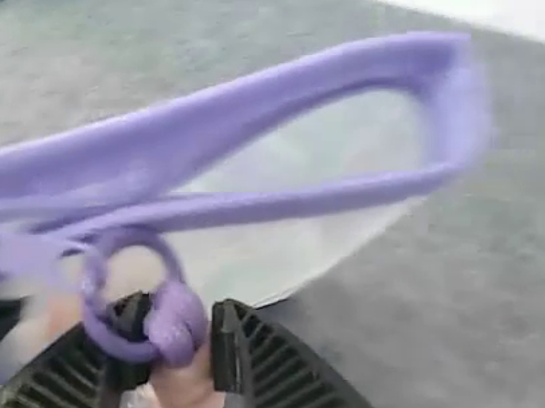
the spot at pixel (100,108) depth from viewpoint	40 centimeters
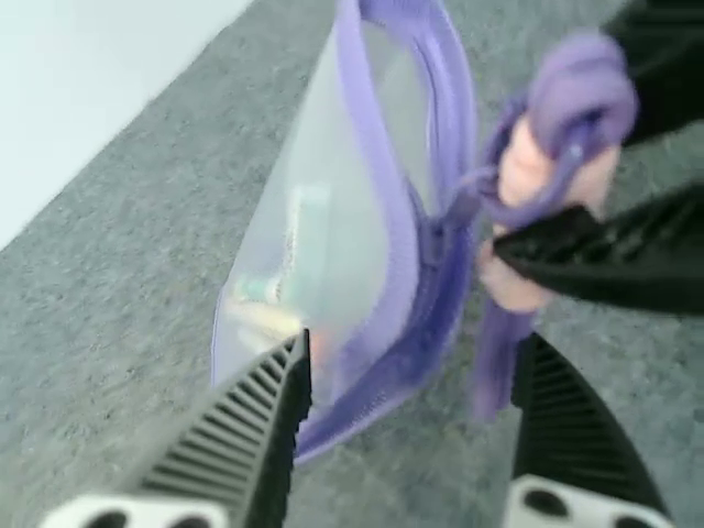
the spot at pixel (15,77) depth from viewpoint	39 centimeters
